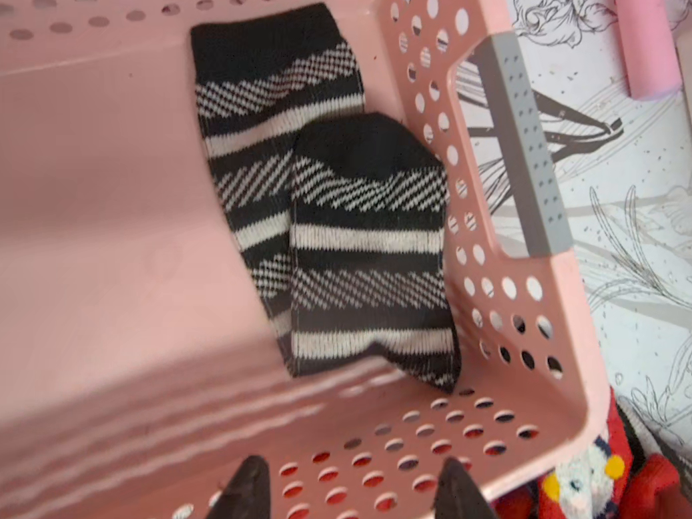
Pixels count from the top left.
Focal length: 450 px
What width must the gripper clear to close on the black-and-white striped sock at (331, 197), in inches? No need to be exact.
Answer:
Best guess: 4 in.
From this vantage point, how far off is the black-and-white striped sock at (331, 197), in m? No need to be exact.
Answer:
Maybe 0.22 m.
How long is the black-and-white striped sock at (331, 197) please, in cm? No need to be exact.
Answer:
It's 16 cm long.
